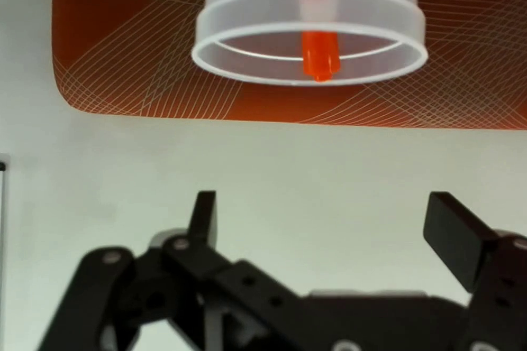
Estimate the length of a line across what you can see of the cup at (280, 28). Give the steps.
True span ≈ 8.0 cm
Endpoints: (196, 28), (425, 28)
Span in the image = 425 - 196 = 229 px
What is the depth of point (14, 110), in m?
0.965
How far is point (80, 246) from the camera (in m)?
1.007
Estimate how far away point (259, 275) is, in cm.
9.2
